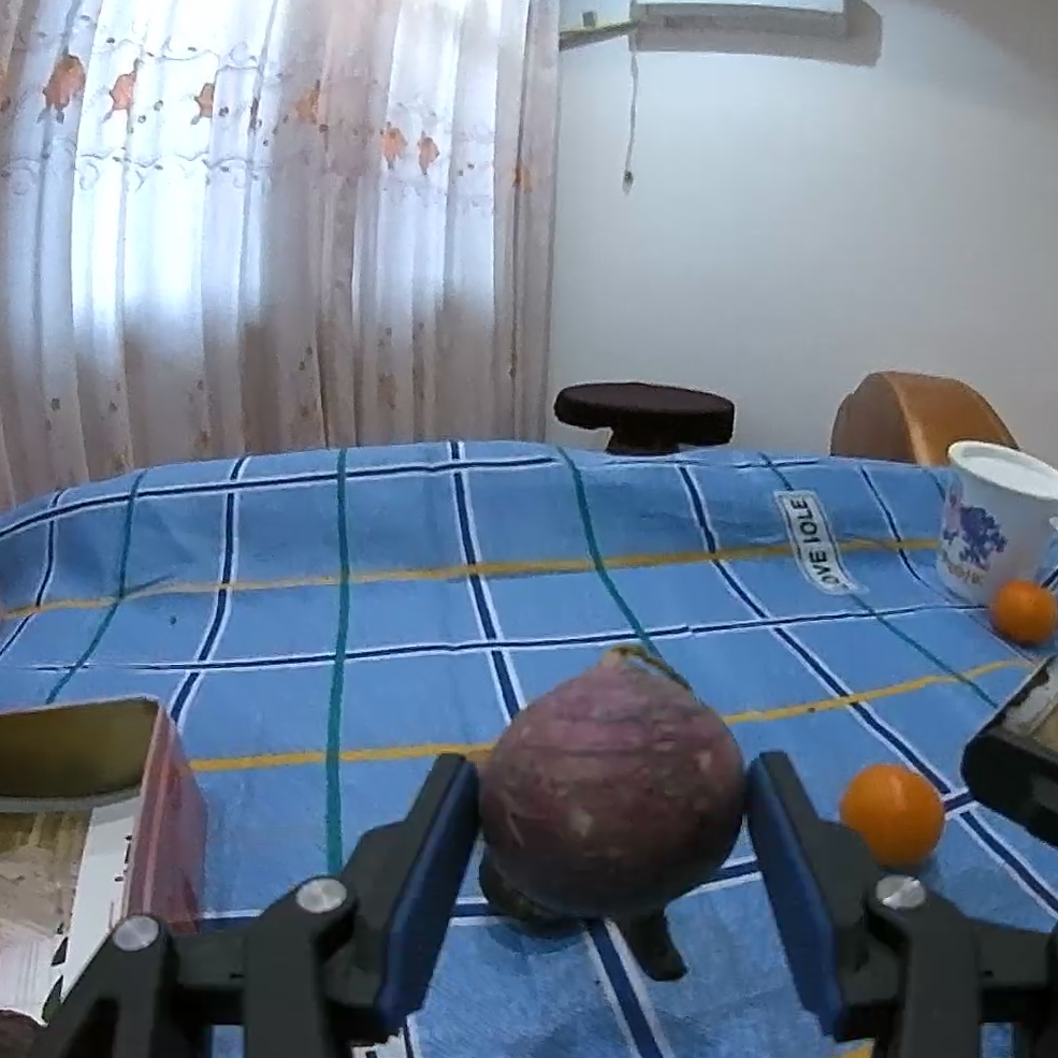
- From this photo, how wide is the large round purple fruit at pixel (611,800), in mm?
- Around 47 mm.
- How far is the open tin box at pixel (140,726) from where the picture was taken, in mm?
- Around 192 mm.
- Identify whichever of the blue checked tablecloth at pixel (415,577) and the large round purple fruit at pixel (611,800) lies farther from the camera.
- The blue checked tablecloth.
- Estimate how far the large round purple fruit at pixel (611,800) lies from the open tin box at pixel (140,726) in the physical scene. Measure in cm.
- Around 19.5 cm.
